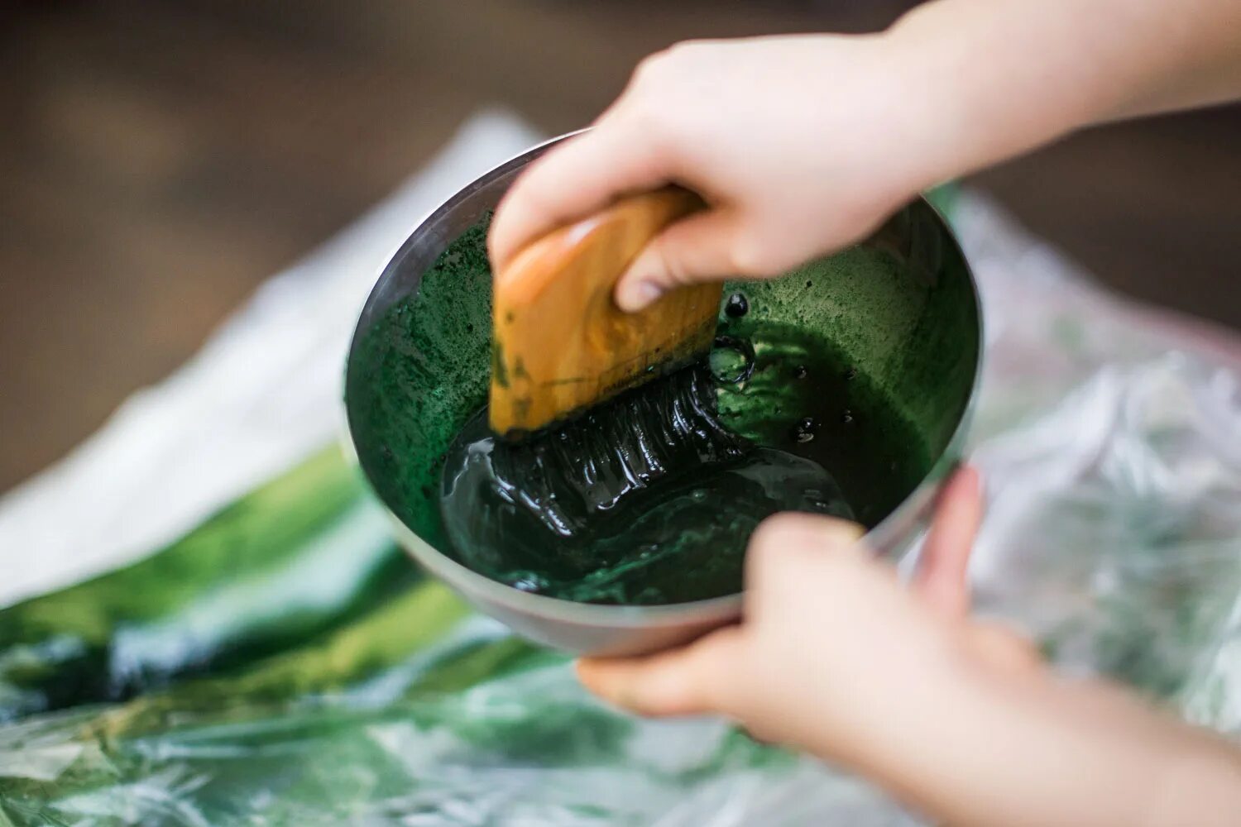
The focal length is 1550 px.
Prompt: Width across the metal bowl seen at x=449, y=384, please. Give it in metres.
Response: The metal bowl seen at x=449, y=384 has a width of 0.195m.

Prompt: Report the depth value at the metal bowl seen at x=449, y=384. Give it in metres.
Response: The metal bowl seen at x=449, y=384 has a depth from the camera of 0.501m.

